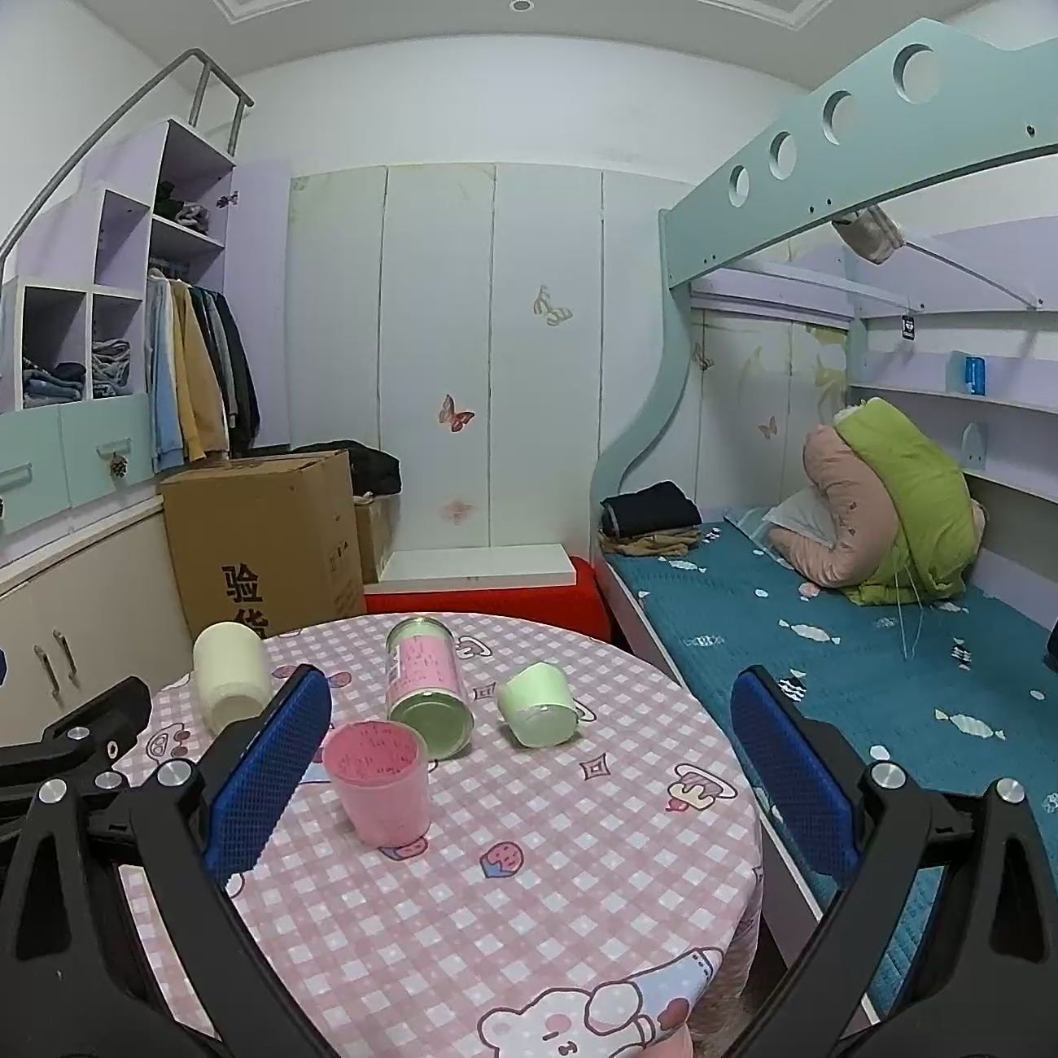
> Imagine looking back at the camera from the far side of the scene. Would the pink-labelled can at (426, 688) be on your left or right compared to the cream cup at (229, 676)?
left
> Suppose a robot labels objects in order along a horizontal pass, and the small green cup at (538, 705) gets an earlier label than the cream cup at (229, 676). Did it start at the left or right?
right
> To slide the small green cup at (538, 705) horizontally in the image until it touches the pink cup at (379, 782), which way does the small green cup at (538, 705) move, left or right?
left
